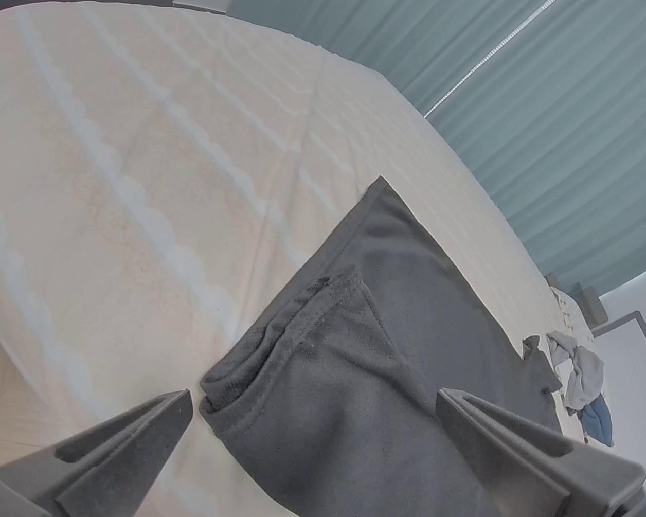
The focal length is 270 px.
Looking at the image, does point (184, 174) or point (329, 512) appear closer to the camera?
point (329, 512)

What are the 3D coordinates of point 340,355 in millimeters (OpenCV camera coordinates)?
(11, 61, 161)

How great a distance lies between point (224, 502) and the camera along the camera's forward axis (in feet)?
0.31

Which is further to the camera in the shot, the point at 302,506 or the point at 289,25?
the point at 289,25

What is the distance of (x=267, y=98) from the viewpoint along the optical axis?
0.962ft

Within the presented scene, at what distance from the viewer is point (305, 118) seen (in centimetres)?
32.3

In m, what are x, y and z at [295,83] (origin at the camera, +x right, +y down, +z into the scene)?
(-0.041, -0.280, 0.380)

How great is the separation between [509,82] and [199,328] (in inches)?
68.96

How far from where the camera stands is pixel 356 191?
0.989 feet

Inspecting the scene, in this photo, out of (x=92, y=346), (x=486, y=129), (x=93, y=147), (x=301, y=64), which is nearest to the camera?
(x=92, y=346)

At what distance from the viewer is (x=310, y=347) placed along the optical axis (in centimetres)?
15.3

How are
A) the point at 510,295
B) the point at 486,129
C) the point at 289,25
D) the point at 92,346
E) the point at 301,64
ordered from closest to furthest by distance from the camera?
the point at 92,346 → the point at 301,64 → the point at 510,295 → the point at 486,129 → the point at 289,25

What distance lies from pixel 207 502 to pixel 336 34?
1.99 m

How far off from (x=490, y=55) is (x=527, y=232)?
1.05 meters

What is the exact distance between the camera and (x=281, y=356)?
136 millimetres

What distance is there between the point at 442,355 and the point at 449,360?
0.01m

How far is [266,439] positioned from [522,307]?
67.5cm

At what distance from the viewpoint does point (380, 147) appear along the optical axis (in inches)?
17.46

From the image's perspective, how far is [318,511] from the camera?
106 millimetres

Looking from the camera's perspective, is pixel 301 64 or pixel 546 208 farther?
pixel 546 208

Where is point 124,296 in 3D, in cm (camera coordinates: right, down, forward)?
(-9.5, 1.8, 10.9)

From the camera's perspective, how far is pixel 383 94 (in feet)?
2.64

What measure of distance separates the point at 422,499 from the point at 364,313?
0.466ft
